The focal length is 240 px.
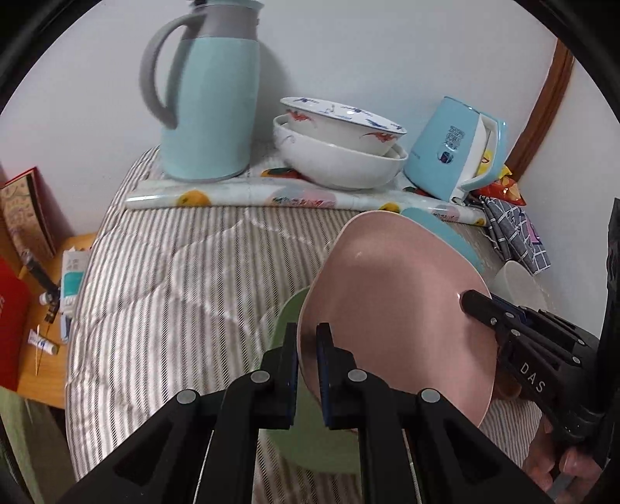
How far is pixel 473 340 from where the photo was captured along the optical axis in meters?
0.145

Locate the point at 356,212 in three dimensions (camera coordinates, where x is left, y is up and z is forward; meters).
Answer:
(-0.066, 0.074, 0.300)

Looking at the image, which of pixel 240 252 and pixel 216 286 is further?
pixel 240 252

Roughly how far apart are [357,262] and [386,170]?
0.162m

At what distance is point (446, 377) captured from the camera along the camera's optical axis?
13.8 centimetres

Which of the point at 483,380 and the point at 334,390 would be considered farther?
the point at 483,380

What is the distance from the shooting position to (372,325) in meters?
0.154

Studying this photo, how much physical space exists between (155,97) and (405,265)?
11.10 inches

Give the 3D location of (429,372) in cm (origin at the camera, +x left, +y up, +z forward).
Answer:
(-8.9, -7.5, 14.4)

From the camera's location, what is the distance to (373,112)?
36.7 cm

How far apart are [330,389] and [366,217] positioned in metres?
0.118

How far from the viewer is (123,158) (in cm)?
29.8

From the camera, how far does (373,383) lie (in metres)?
0.070

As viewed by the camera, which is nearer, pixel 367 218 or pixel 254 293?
pixel 367 218

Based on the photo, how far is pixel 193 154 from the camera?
0.766 ft

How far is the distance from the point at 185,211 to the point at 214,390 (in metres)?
0.188

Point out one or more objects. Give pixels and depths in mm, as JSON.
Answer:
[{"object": "green plate", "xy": [310, 446], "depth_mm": 121}, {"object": "pink square plate", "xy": [395, 287], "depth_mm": 170}]

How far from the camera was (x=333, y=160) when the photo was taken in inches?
9.50
